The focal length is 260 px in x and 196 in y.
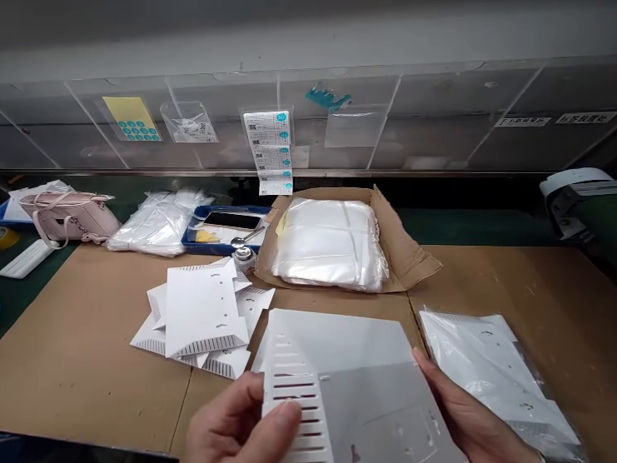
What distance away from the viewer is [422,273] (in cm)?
59.3

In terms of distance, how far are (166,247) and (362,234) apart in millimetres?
512

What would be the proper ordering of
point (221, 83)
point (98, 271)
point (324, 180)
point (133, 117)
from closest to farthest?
1. point (221, 83)
2. point (133, 117)
3. point (98, 271)
4. point (324, 180)

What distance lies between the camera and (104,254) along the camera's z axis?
0.685 m

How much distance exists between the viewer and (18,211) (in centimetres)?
72.7

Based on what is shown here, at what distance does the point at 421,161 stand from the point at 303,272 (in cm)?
45.7

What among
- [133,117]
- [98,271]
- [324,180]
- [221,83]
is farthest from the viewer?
[324,180]

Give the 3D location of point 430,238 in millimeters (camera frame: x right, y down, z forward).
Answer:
(337, 22, 829)

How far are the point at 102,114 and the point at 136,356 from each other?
71.0 cm

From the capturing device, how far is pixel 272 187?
28.38 inches

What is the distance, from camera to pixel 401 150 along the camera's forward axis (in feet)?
2.137

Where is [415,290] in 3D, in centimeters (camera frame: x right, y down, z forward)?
(23.6, 17.4, 67.7)

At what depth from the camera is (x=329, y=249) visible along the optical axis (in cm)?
65.2

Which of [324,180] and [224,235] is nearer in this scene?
[224,235]

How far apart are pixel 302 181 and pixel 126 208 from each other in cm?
64.3

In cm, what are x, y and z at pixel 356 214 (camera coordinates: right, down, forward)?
(12.5, -6.4, 74.4)

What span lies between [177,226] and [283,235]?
0.964 feet

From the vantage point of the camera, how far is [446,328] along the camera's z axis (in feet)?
1.925

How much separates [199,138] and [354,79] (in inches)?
14.12

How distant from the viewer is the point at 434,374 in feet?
1.002

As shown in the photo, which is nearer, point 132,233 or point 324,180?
point 132,233

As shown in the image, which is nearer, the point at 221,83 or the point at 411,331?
the point at 221,83

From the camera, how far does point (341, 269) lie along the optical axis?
2.020 ft
